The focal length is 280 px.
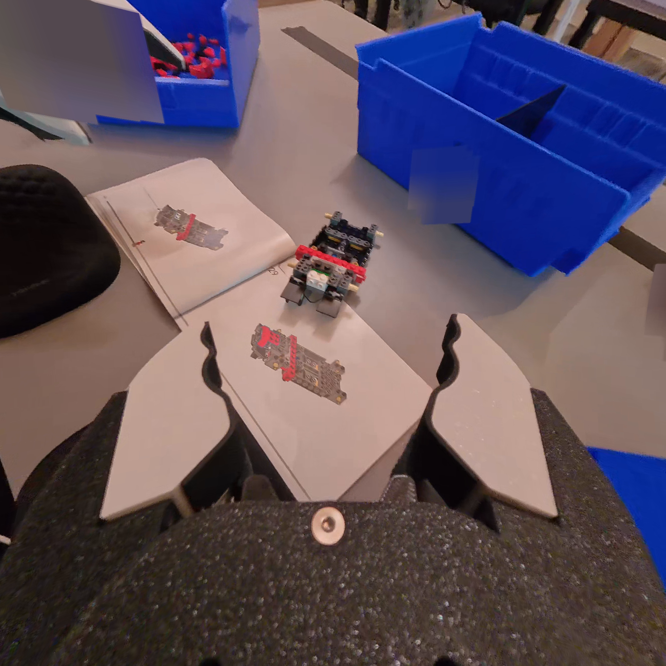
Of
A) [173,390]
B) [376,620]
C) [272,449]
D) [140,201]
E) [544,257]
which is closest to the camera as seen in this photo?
[376,620]

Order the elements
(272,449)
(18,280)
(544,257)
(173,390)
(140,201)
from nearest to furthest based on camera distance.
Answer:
(173,390), (272,449), (18,280), (544,257), (140,201)

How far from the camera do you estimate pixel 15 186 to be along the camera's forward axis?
10.26 inches

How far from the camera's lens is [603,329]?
0.270 metres

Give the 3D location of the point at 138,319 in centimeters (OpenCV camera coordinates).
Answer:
(-16.0, -1.1, 23.0)

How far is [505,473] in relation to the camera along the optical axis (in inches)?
2.42

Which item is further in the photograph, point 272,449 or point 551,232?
point 551,232

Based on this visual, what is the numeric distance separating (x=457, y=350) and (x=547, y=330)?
0.230m

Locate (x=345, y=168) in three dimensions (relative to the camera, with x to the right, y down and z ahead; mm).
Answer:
(15, -207, 350)

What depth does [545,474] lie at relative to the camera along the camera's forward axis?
6.1cm

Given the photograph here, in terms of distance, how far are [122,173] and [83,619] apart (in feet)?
1.304

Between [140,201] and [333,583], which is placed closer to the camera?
[333,583]

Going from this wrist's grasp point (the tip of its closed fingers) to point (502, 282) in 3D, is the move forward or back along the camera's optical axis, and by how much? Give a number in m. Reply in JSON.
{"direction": "forward", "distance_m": 0.142}

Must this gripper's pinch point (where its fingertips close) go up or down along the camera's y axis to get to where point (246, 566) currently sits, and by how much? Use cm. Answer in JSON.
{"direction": "down", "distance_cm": 4.7}

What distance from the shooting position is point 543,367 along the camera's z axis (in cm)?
24.4

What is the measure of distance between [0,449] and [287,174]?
34.5 centimetres

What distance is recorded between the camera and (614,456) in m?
0.149

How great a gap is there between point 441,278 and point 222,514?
0.279 metres

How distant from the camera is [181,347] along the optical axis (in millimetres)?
100

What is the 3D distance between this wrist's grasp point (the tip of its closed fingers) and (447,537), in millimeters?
108

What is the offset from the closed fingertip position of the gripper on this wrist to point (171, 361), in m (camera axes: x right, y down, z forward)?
(-0.053, 0.019, -0.050)

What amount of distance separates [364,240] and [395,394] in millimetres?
159

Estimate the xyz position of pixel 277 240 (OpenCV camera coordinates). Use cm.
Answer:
(-5.3, -8.8, 26.7)

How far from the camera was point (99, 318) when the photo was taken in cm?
22.8

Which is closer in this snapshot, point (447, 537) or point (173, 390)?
point (447, 537)

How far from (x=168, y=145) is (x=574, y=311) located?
1.602ft

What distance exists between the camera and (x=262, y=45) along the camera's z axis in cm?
48.8
